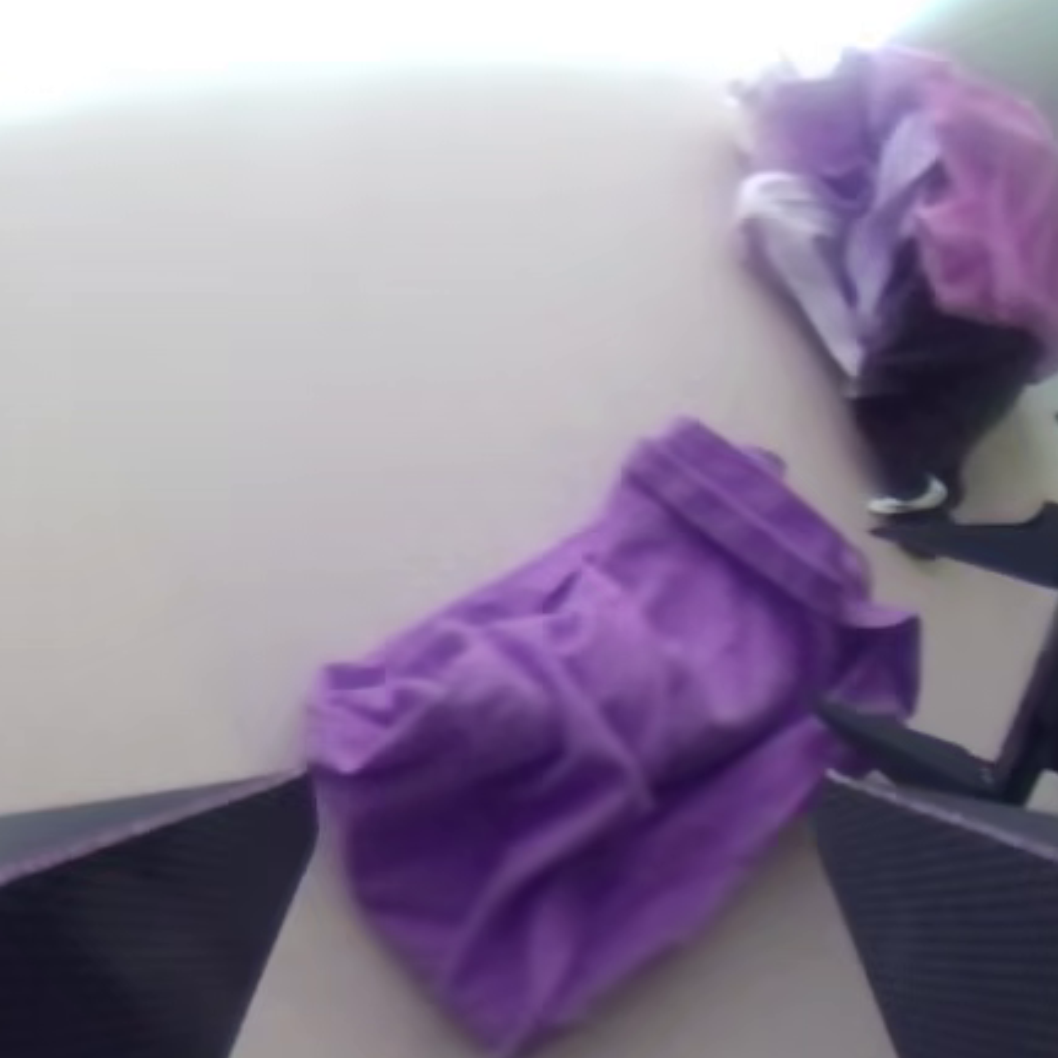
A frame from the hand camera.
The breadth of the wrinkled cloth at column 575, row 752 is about 0.158 m.
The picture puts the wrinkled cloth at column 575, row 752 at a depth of 0.295 m.
